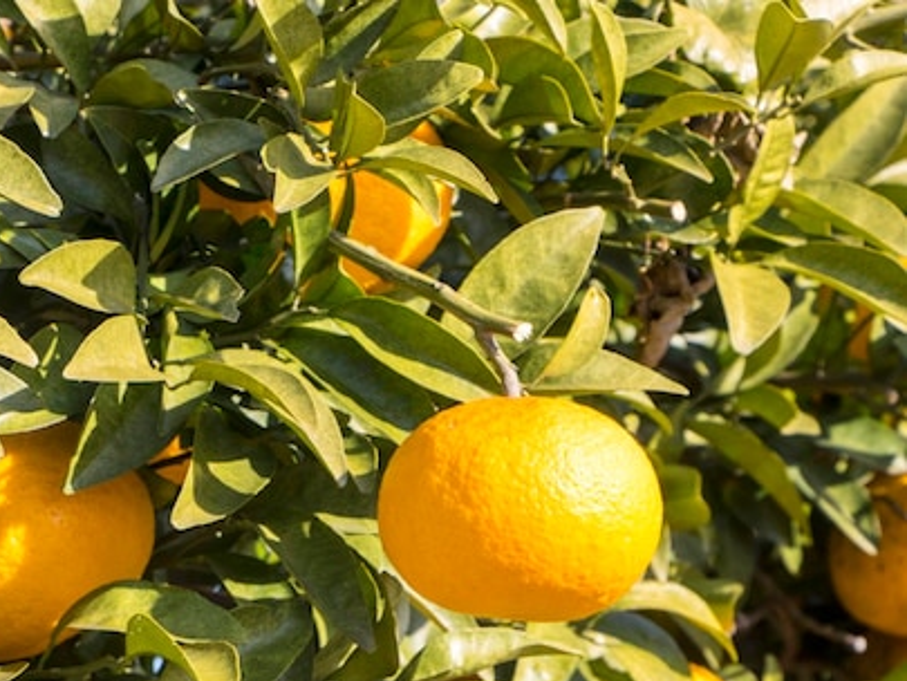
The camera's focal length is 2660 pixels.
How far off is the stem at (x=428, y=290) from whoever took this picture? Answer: Estimated at 723 mm.
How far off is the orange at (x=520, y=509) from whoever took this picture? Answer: Estimated at 689 mm.
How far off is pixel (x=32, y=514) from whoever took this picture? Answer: Estimated at 732 mm.
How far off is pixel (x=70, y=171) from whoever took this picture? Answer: Estimated at 773 mm.
